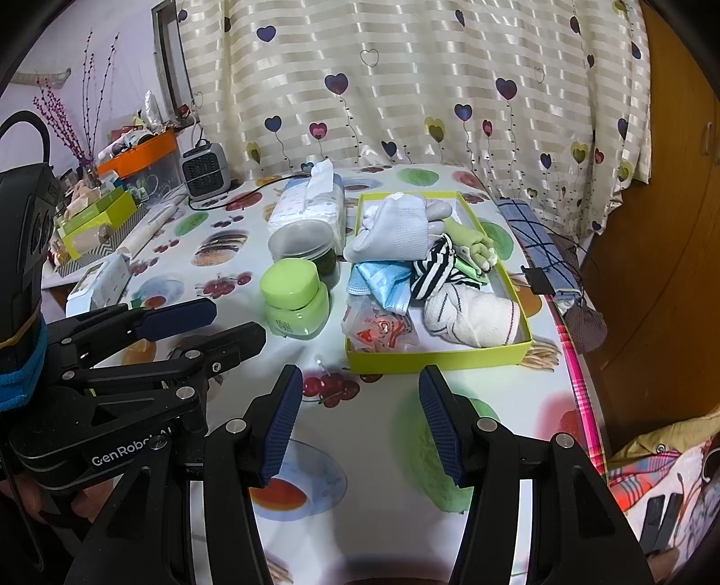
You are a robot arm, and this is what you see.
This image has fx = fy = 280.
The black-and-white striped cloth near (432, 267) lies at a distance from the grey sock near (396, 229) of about 4 cm.
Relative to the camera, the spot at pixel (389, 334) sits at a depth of 21 cm.
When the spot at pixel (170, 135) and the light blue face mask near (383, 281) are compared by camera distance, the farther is the spot at pixel (170, 135).
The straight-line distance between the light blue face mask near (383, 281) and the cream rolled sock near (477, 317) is 8 cm.
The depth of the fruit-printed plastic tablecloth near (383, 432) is 19 cm.
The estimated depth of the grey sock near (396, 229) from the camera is 20 cm.
